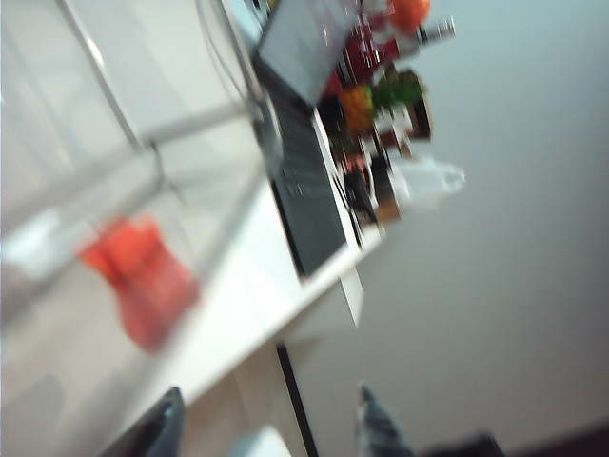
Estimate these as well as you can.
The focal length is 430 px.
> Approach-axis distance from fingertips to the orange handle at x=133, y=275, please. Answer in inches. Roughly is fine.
~4 inches
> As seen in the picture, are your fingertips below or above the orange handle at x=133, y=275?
below
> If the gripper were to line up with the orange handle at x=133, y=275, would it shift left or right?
left
